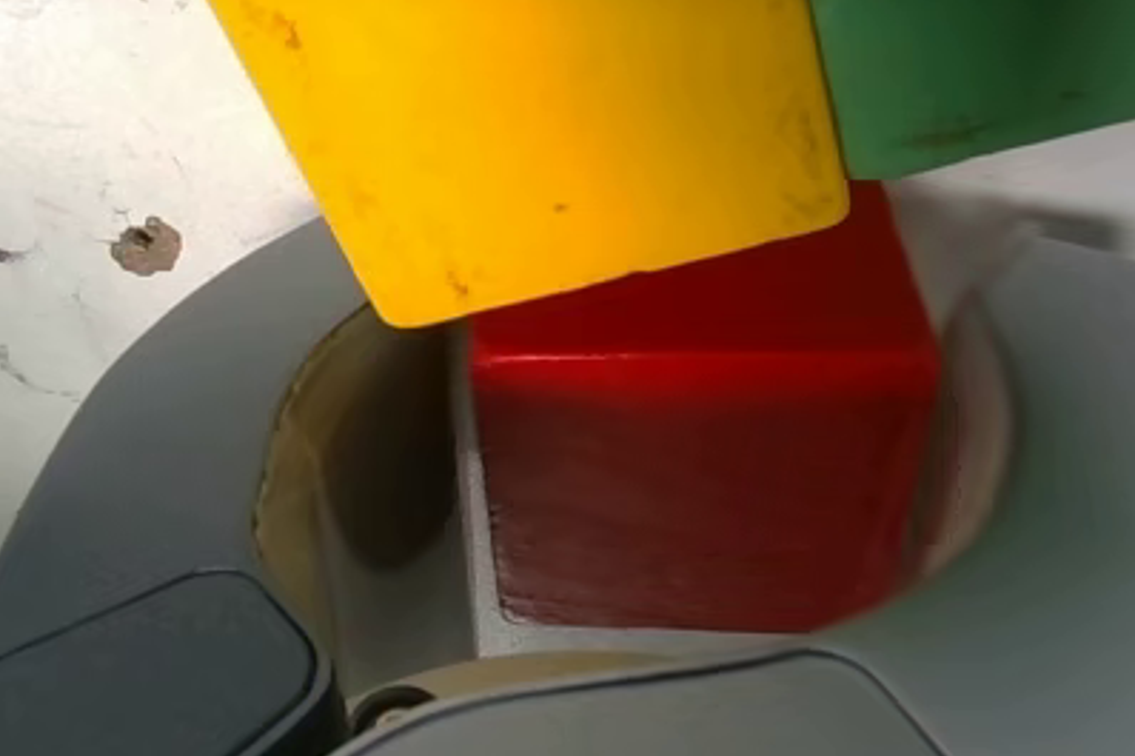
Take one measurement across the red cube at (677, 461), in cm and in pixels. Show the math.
True size ≈ 4.6 cm
Edges: (492, 527), (941, 368)
Apparent size = √((941 − 492)² + (527 − 368)²) = 476 px
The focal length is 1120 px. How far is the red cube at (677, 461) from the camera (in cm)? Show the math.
Depth = focal length × true size ÷ apparent size = 1120 × 4.6 ÷ 476 = 10.8 cm
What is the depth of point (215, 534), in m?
0.078
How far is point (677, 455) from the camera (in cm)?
10.6
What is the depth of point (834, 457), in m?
0.103
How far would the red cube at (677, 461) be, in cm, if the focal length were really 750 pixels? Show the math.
Depth = focal length × true size ÷ apparent size = 750 × 4.6 ÷ 476 = 7.2 cm
